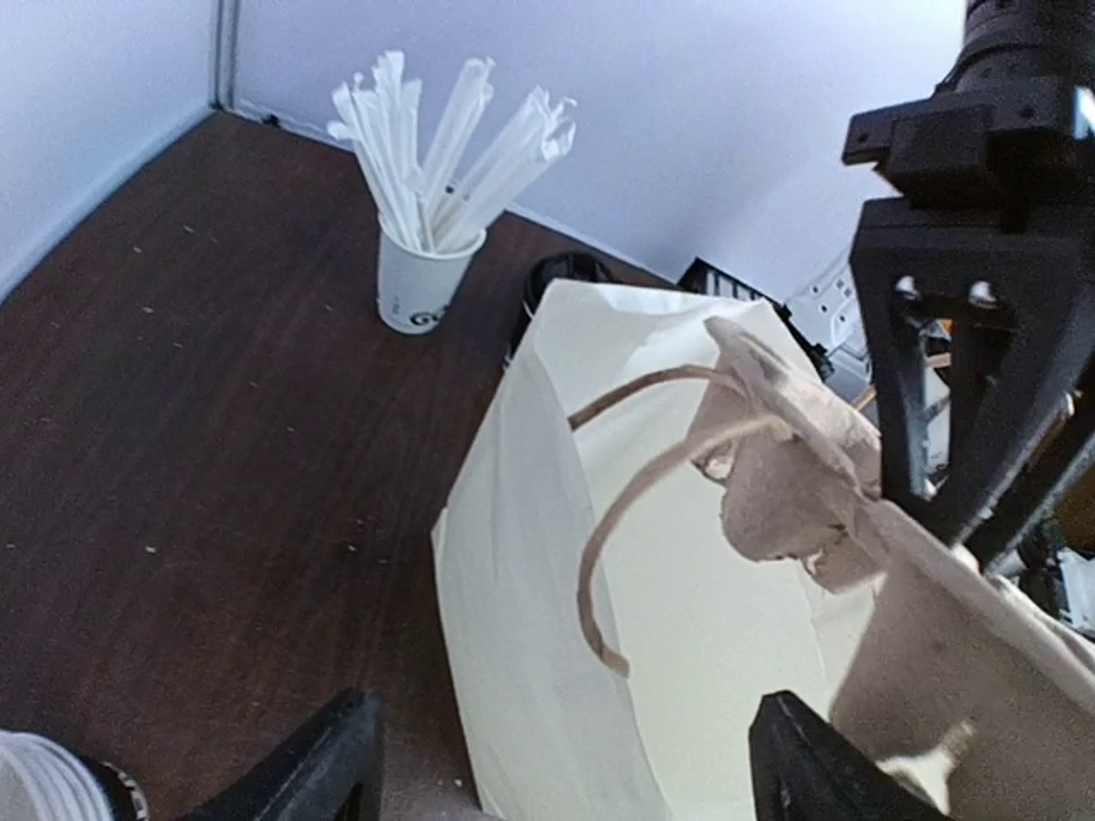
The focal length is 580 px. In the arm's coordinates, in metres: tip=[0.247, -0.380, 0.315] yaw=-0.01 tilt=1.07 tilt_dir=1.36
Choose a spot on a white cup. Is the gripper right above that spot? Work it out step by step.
White cup: at (416, 281)
Where the gripper would land: (411, 758)
Offset right in the image ≈ -0.051 m
Offset up in the image ≈ 0.346 m
Image right, in the arm's axes = (cos(yaw), sin(yaw)) = (cos(-0.01), sin(-0.01)) = (1.000, -0.010)
Image up, in the arm's axes = (-sin(yaw), cos(yaw)) = (0.010, 1.000)
Move = offset right × image right + offset up × image up = -0.051 × (1.000, -0.010) + 0.346 × (0.010, 1.000) = (-0.048, 0.347) m
Goal = tip + move = (0.247, -0.380) + (-0.048, 0.347) = (0.199, -0.033) m
Distance to move = √((-0.048)² + 0.347²) = 0.350 m
Lined up (within 0.02 m)? 0.350 ≥ 0.02, so no
